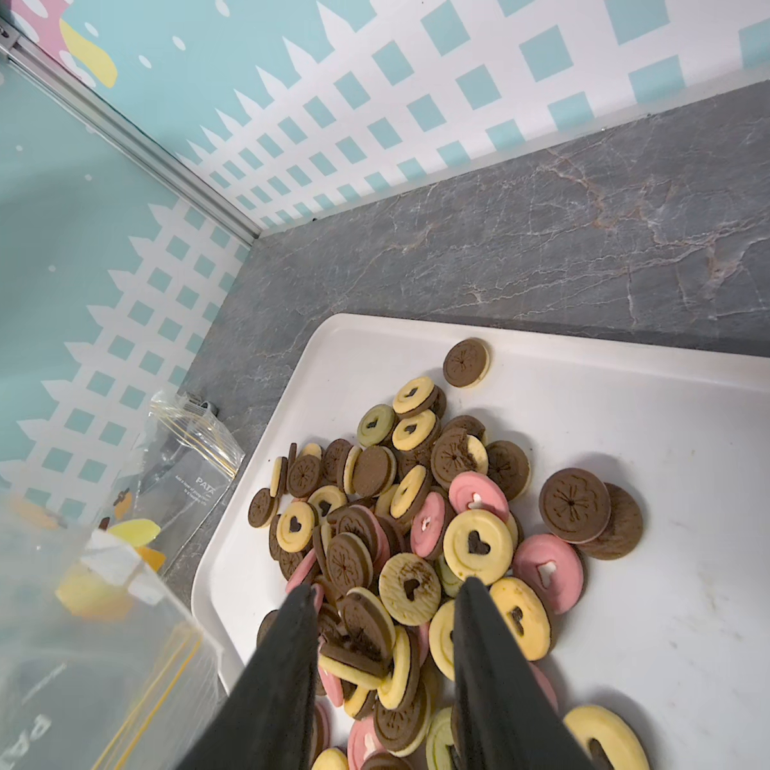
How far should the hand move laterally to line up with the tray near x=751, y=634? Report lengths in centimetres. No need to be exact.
Right: 13 cm.
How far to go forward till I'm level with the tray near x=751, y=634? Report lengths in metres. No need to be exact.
0.03 m.
